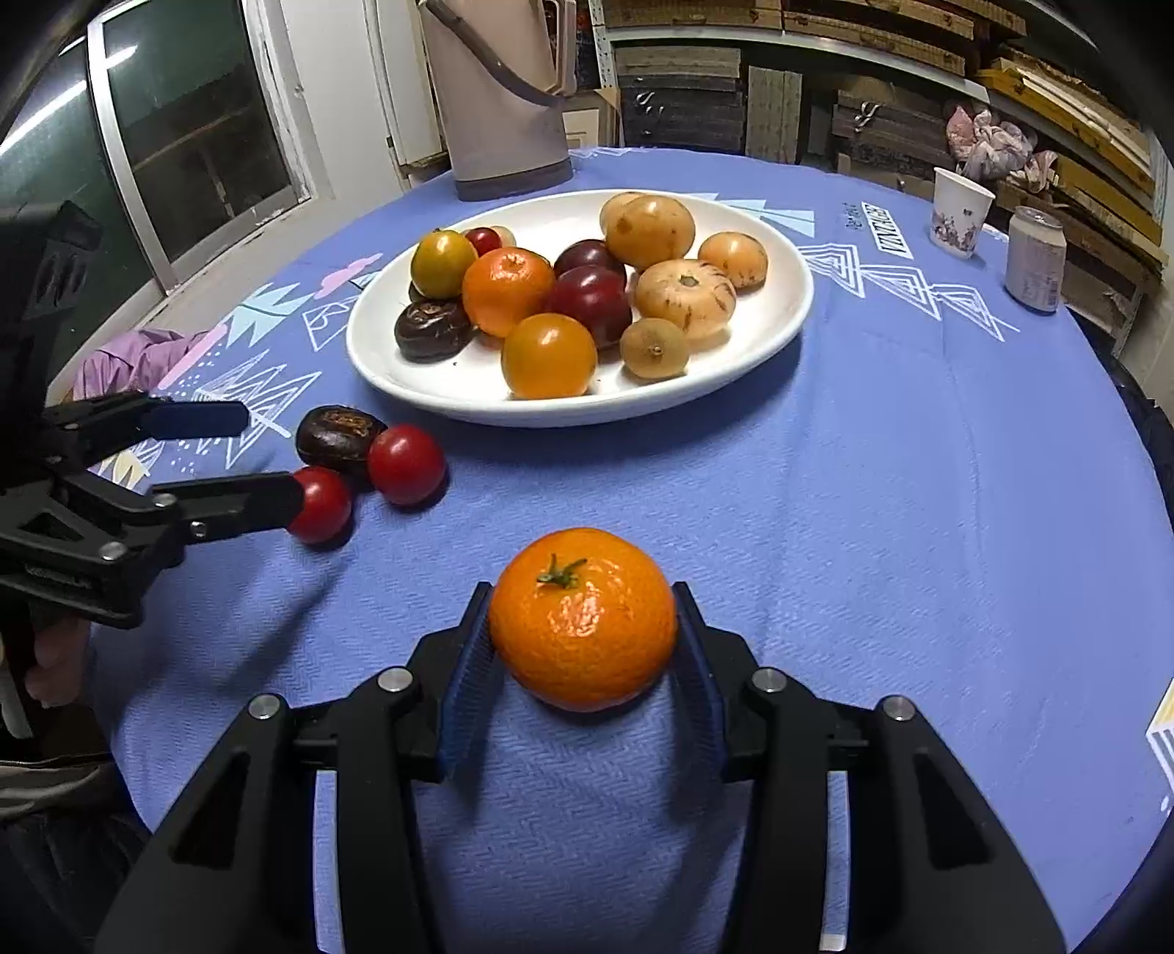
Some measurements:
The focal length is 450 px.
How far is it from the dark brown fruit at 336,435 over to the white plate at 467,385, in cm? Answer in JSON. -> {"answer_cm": 7}
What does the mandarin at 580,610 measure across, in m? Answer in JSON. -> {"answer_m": 0.04}
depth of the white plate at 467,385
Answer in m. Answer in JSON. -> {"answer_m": 0.20}
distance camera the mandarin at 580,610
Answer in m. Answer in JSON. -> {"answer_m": 0.09}
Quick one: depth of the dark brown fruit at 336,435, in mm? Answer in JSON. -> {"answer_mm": 163}
